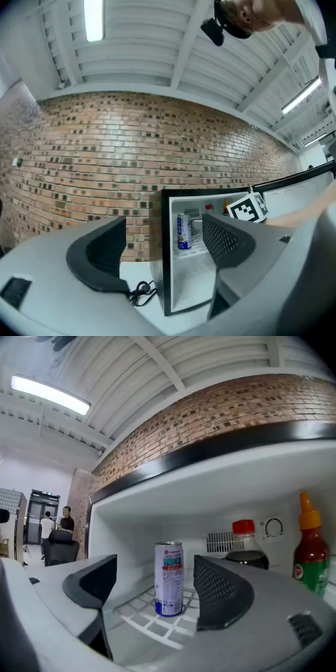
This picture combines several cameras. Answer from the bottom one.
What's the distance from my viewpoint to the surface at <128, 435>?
1.201 m.

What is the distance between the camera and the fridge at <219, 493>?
0.088 m.

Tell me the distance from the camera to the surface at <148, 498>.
0.096 m.

